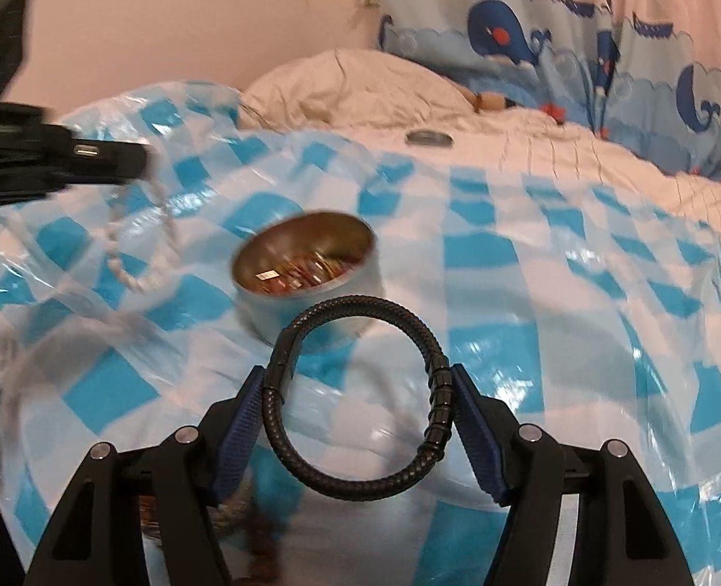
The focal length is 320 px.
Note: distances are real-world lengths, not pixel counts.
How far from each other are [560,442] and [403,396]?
0.087 meters

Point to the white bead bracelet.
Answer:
[141, 250]

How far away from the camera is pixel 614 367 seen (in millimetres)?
127

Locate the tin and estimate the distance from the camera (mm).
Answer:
(305, 276), 233 mm

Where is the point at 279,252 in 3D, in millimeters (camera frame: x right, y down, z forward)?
(-63, -31, 243)

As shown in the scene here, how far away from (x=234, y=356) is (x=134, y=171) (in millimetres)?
122

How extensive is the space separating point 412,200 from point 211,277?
22.6cm

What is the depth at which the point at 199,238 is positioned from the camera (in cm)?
24.7

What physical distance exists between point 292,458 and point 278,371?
1.32 inches

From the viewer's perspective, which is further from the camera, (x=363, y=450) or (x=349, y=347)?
(x=349, y=347)

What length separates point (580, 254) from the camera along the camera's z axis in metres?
0.244

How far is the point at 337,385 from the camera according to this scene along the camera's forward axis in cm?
17.0

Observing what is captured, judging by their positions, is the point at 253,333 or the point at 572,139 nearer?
the point at 253,333

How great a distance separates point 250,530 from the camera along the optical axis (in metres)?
0.102

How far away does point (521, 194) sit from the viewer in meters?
0.375

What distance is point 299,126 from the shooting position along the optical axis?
677 mm

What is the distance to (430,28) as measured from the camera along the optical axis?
2.411ft

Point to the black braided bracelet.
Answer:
(357,395)

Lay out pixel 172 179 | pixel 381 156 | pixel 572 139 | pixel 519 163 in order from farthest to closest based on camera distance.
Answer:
pixel 572 139 → pixel 519 163 → pixel 381 156 → pixel 172 179

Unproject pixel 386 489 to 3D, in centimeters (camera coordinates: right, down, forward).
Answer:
(0.8, 6.1, 8.4)
